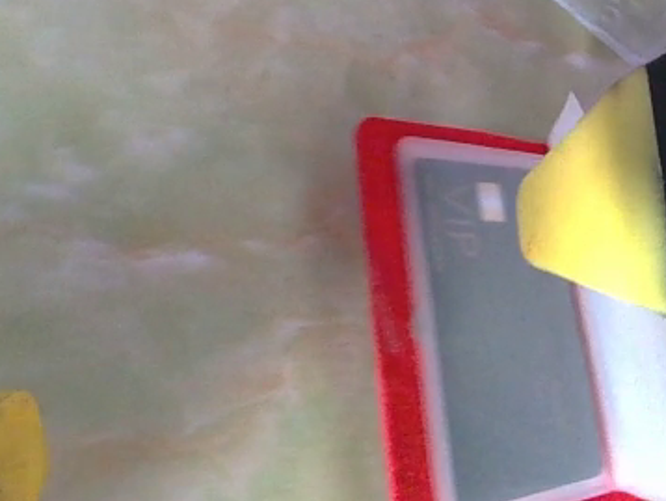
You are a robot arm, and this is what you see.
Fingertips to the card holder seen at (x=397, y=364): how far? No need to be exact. 9 cm.
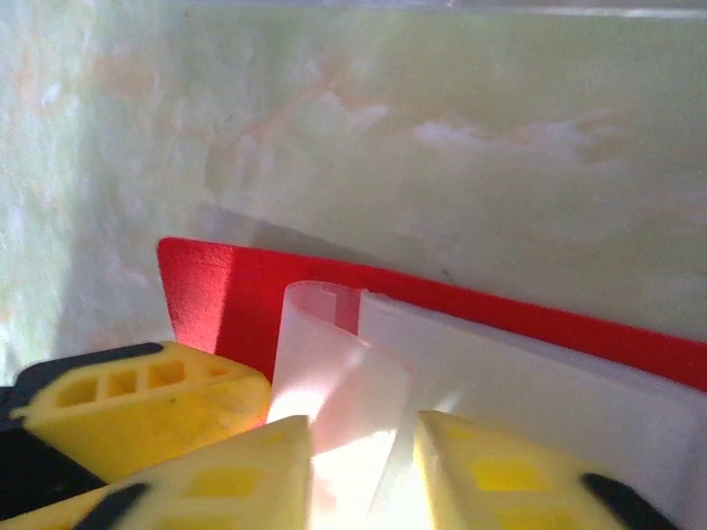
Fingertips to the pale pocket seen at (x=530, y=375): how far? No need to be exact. 4 cm.
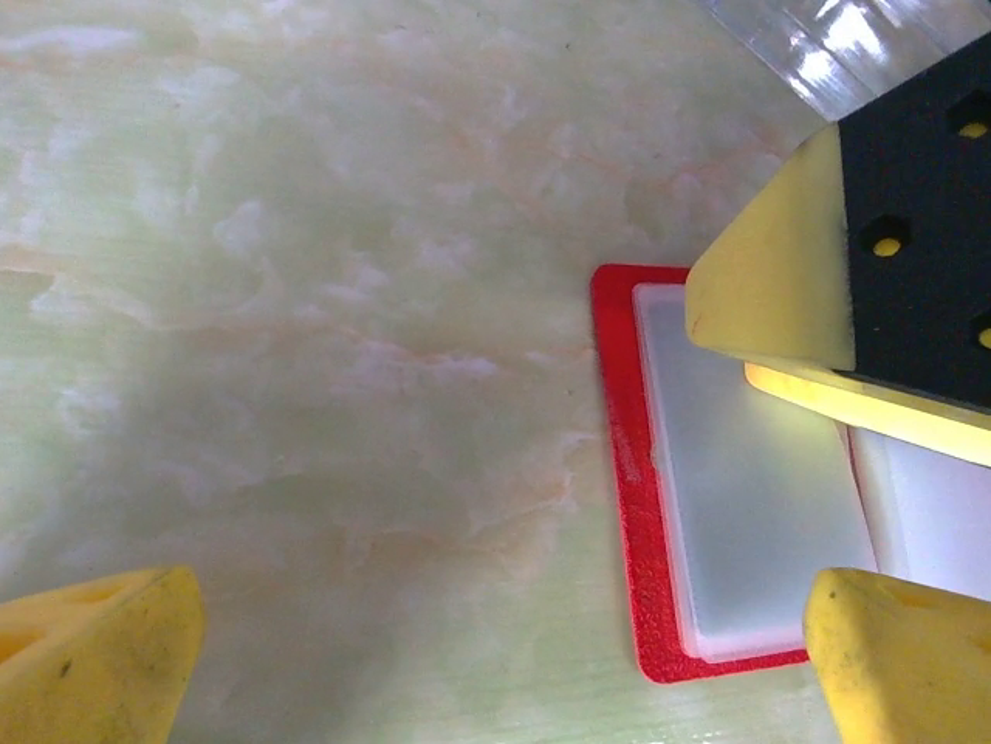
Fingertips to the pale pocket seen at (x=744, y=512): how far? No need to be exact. 10 cm.
